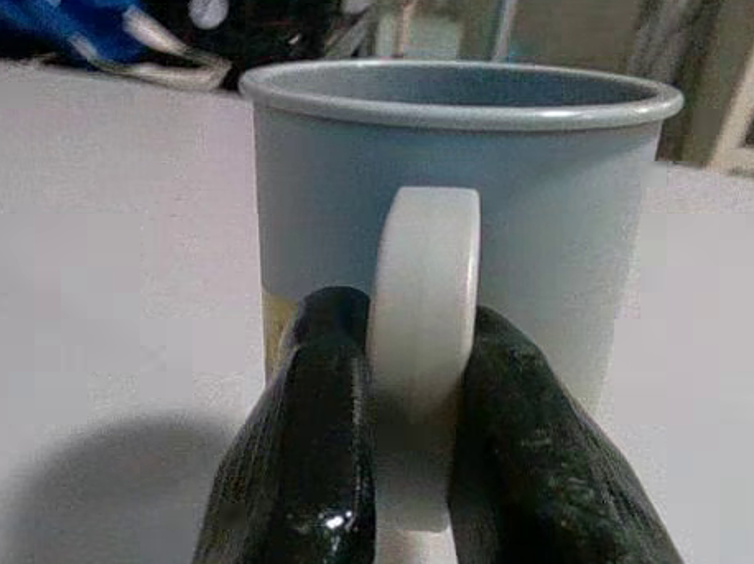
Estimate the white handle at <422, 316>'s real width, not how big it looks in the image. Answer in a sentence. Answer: I'd estimate 1.1 cm.
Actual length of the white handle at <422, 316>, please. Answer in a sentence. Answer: I'd say 4.6 cm.
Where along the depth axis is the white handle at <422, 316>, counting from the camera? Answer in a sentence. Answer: It's 7.7 cm away.
